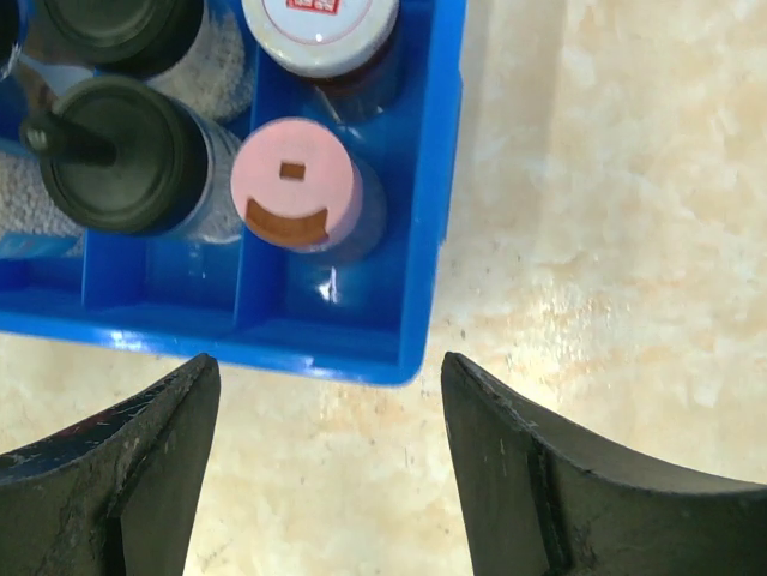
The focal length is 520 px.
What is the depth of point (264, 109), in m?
0.25
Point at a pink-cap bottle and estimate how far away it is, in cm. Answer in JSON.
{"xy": [307, 191], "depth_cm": 19.1}
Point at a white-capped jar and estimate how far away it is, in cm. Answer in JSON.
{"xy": [331, 39], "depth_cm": 19.7}
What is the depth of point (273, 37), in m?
0.20
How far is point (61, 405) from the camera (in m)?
0.34
